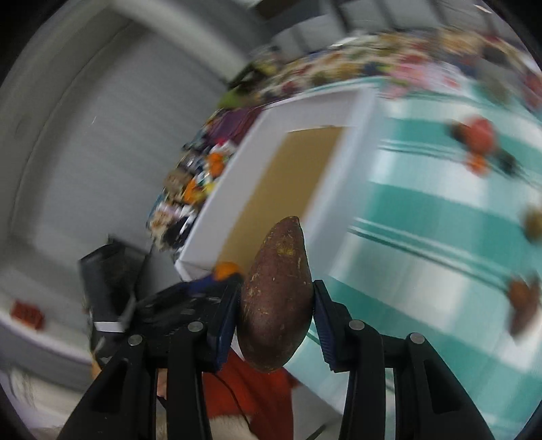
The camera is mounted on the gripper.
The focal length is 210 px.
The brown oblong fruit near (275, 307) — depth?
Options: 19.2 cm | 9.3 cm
9.3 cm
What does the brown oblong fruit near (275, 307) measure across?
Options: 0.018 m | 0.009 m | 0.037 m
0.037 m
